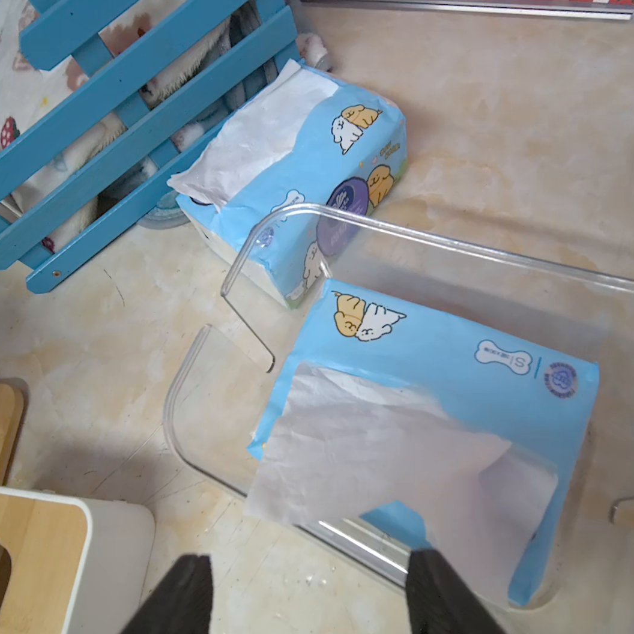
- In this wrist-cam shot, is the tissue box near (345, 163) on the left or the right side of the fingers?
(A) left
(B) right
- B
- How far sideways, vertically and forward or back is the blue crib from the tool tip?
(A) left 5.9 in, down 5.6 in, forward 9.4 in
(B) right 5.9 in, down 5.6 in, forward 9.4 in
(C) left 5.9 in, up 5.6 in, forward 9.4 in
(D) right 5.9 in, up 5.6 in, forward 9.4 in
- C
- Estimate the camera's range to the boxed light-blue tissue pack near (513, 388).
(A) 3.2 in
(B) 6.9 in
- B
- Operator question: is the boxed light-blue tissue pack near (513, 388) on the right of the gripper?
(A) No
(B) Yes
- B
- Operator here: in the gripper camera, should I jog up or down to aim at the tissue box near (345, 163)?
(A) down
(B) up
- B
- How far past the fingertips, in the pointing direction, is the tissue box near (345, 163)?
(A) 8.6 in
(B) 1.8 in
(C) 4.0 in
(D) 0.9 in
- A
